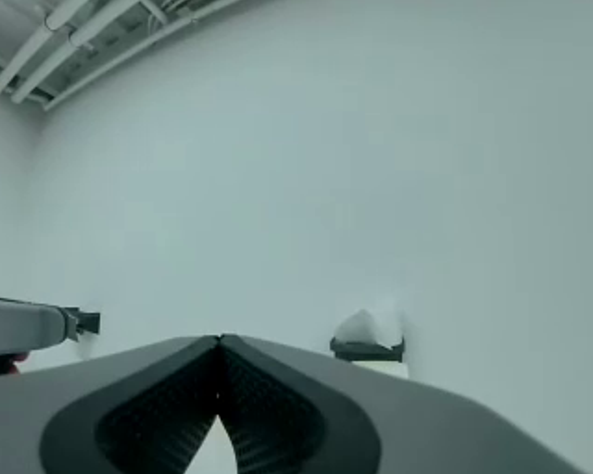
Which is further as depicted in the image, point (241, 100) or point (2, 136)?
point (2, 136)

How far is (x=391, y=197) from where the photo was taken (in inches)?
30.93

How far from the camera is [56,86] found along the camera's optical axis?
4.910 ft

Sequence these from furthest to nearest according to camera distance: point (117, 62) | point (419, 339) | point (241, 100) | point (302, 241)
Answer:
point (117, 62) → point (241, 100) → point (302, 241) → point (419, 339)

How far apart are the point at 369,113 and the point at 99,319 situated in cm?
131.5

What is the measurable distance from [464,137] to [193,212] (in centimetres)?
89.8

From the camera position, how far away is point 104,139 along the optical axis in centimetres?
122.7

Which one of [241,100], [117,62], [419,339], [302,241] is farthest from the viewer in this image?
[117,62]

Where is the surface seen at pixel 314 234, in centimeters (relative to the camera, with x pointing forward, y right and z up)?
(82.6, 5.1, 0.8)

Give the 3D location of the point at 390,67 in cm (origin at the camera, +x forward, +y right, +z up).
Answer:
(85.3, 33.9, 54.8)

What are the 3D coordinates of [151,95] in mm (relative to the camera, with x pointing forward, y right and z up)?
(1178, -718, 726)

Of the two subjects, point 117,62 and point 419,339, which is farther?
point 117,62

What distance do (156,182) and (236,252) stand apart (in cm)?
50.1

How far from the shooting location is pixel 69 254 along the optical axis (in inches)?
44.74

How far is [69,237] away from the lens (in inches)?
45.64

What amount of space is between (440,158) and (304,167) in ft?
1.29

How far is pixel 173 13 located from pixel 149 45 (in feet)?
0.97

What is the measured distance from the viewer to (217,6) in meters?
1.06

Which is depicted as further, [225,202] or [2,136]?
[2,136]

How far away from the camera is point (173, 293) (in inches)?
36.18

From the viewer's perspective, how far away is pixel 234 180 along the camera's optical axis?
934 millimetres

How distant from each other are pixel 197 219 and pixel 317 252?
17.38 inches

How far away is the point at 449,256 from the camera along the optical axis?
2.364 feet
